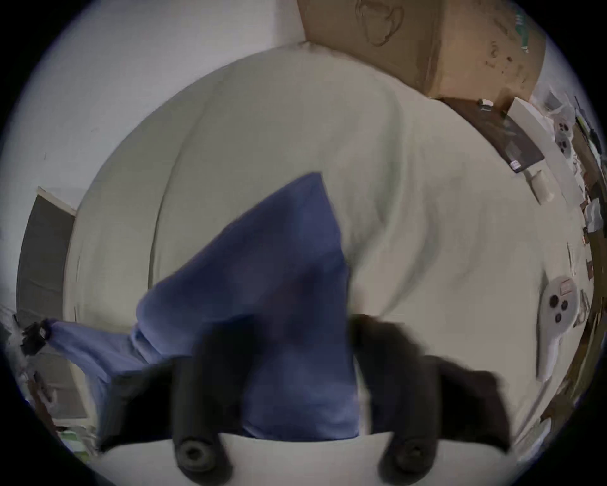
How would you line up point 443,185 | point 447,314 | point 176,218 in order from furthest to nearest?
point 176,218
point 443,185
point 447,314

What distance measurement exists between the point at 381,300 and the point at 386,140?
0.455ft

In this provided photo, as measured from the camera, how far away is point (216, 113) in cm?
20.5

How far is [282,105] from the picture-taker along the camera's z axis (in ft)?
0.583

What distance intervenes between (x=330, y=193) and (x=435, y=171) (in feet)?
0.325

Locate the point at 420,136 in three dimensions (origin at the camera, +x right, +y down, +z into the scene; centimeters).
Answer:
(11.8, -10.7, 13.4)

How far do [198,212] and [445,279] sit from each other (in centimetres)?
20.6

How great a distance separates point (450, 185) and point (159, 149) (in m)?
0.398

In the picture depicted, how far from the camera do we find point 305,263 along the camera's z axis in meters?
0.115

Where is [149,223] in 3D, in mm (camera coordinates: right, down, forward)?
(-180, -23, 158)

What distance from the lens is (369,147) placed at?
13.7 centimetres

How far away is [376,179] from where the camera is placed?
0.413 feet

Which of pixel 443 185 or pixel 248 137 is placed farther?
pixel 248 137

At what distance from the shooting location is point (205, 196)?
150mm

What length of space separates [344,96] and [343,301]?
22.5 centimetres

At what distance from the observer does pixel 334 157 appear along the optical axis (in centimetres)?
13.8

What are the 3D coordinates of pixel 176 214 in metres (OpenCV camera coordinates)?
(-0.128, -0.029, 0.151)

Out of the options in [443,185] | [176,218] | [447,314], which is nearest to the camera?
[447,314]

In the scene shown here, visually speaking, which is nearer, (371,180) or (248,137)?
(371,180)

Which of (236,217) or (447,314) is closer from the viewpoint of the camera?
(447,314)

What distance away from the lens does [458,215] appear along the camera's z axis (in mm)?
107

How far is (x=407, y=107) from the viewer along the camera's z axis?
15.1 cm

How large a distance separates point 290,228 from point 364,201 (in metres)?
0.056
